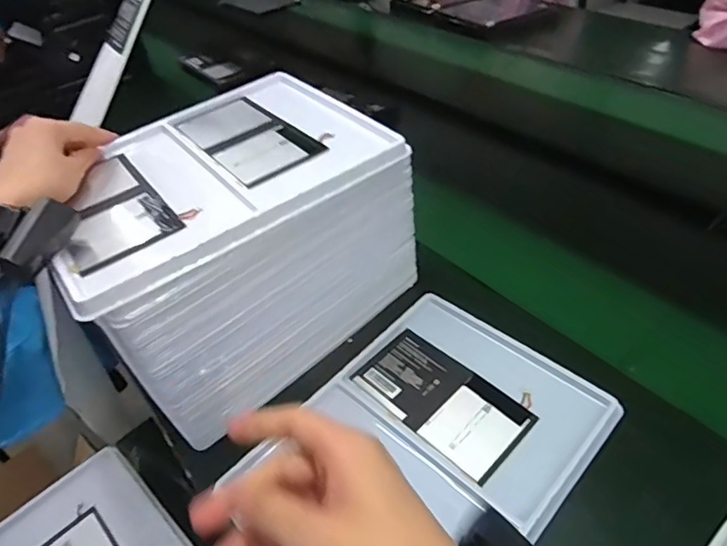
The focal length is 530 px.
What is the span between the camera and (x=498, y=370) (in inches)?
21.63

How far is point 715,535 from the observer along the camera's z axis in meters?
0.406

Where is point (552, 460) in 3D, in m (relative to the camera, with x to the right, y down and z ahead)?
(0.170, 0.169, 0.473)

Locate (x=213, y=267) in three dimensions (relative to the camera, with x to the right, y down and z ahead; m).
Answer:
(-0.124, -0.004, 0.435)

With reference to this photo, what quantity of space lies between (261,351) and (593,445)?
0.324 m

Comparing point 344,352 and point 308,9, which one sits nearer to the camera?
point 344,352

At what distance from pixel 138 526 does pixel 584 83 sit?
4.083 feet

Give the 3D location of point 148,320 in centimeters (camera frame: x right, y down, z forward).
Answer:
(-17.0, 3.7, 41.4)

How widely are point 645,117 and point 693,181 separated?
0.203m

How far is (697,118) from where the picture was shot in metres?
1.067

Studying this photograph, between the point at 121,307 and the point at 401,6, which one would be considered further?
the point at 401,6

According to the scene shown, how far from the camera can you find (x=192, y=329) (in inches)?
17.78

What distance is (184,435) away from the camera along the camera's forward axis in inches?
19.73

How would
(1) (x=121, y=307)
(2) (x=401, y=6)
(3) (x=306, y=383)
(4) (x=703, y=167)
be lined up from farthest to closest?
(2) (x=401, y=6)
(4) (x=703, y=167)
(3) (x=306, y=383)
(1) (x=121, y=307)

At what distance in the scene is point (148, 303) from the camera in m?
0.408

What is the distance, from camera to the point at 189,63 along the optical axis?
1193 millimetres

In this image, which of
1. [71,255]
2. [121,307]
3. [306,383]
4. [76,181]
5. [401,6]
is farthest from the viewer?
[401,6]

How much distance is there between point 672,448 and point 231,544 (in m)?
0.387

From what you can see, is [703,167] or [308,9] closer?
[703,167]

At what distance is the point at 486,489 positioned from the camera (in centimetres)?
46.6

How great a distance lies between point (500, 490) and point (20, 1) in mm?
862

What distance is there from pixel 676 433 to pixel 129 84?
3.867 feet

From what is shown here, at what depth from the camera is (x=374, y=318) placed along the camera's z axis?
24.69 inches
